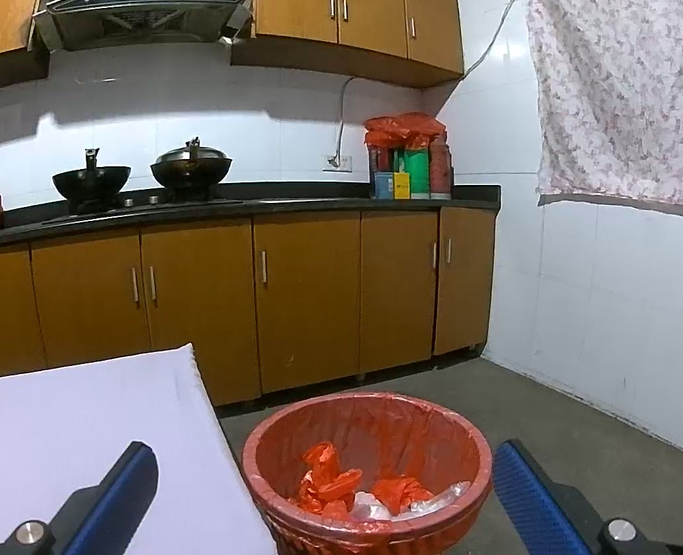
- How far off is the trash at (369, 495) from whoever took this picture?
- 51 cm
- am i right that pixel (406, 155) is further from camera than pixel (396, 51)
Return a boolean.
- true
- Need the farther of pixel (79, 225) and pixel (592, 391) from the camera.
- pixel (592, 391)
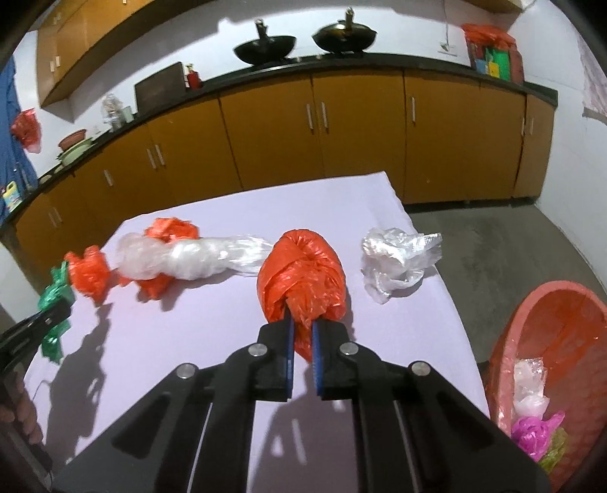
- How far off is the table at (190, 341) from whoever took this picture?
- 18 cm
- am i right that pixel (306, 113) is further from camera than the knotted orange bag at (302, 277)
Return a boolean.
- true
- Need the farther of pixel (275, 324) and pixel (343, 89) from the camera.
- pixel (343, 89)
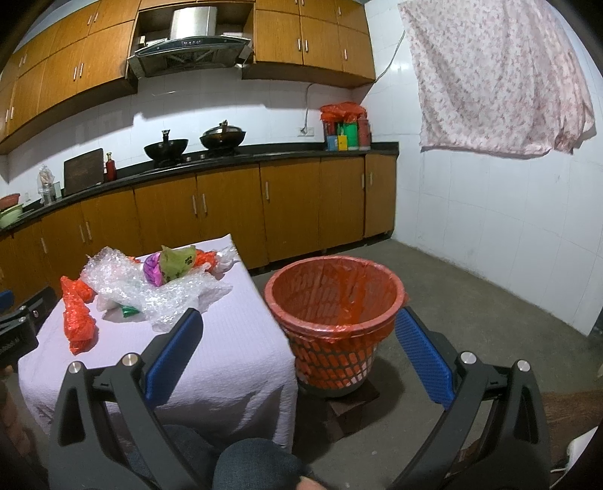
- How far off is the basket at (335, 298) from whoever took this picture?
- 59 cm
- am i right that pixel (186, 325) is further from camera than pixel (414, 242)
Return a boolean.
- false
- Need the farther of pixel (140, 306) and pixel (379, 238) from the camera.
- pixel (379, 238)
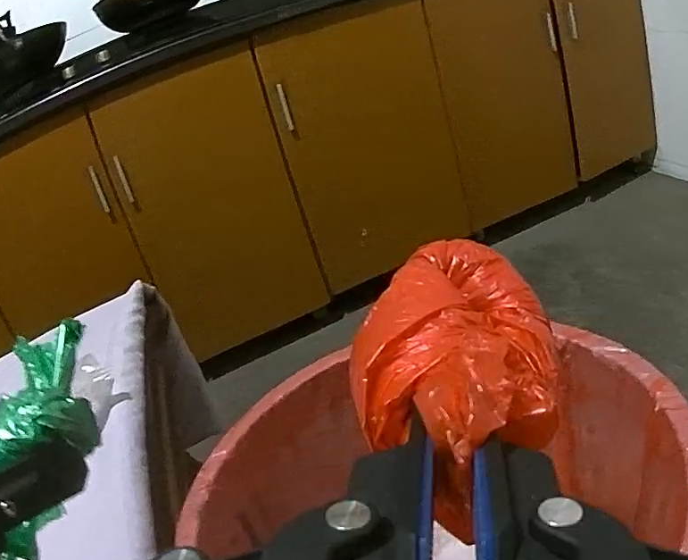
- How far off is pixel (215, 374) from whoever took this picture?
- 133 cm
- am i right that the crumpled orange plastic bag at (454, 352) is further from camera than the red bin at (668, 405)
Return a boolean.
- false
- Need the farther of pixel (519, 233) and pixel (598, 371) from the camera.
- pixel (519, 233)
